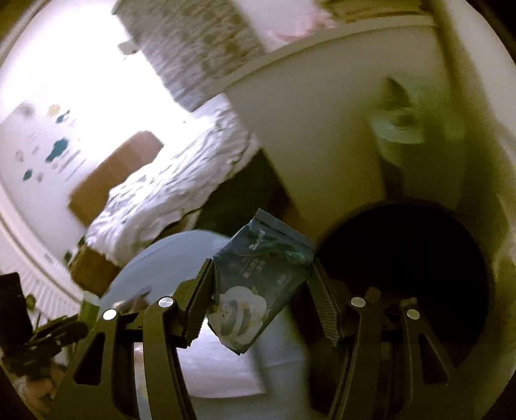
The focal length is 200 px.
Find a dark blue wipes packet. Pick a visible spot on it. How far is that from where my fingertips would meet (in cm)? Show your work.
Where the fingertips would meet: pixel (260, 270), depth ≈ 12.9 cm
Dark blue wipes packet: pixel (258, 284), depth ≈ 10.5 cm
Forward = object depth - fingertip depth = 10.5 - 12.9 = -2.4 cm
Right of the fingertips ≈ -0.1 cm
Down from the fingertips ≈ 0.1 cm
Total distance = √(forward² + right² + down²) = √((-2.4)² + (-0.1)² + 0.1²) = 2.4 cm
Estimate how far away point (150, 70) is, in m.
1.65
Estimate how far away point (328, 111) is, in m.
0.41
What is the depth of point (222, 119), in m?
1.39
